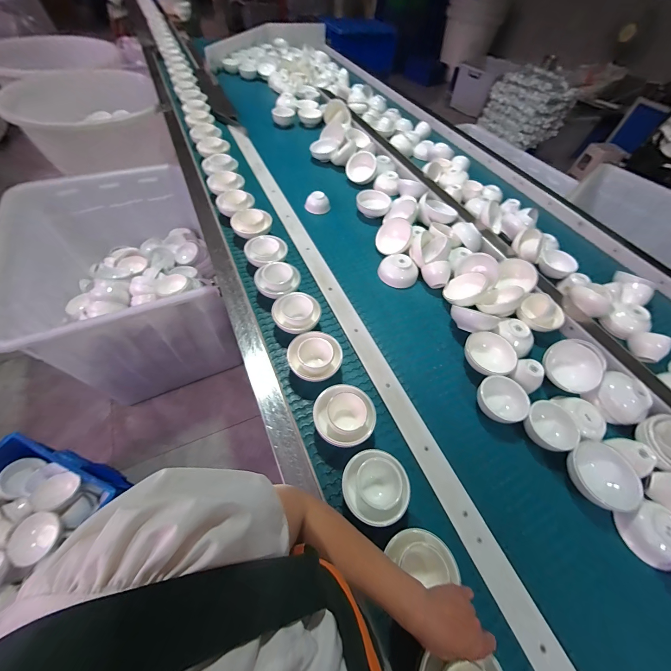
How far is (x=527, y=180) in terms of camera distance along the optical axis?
3.777 feet

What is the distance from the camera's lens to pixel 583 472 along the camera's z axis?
21.59 inches

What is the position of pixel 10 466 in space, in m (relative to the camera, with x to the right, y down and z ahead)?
(-1.001, 0.405, 0.887)

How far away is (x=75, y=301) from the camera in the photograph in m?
1.061

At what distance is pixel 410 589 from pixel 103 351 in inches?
47.52

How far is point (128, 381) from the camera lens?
1.276 meters

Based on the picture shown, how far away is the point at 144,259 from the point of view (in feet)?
4.004

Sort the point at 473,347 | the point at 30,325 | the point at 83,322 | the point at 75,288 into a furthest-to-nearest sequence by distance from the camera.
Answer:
the point at 75,288, the point at 30,325, the point at 83,322, the point at 473,347

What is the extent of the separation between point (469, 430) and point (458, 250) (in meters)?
0.525

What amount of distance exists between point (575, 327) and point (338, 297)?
624mm

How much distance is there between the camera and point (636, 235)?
1.696 m

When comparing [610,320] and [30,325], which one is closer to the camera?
[610,320]

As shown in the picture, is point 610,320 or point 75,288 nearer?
point 610,320

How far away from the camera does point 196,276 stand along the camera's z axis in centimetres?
120.1

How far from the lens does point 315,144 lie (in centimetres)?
115.9

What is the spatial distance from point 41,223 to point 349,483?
1654 millimetres

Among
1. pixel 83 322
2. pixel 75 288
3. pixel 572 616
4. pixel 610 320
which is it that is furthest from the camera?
pixel 75 288

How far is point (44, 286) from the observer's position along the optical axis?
1316 mm

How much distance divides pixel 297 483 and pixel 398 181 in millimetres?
1029

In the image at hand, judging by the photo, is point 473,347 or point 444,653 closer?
point 444,653

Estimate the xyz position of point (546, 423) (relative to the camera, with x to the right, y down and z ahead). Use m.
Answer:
(0.451, 0.188, 0.614)

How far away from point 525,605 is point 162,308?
114.6 centimetres

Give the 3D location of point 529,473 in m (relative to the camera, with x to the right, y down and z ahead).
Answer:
(0.381, 0.270, 0.563)
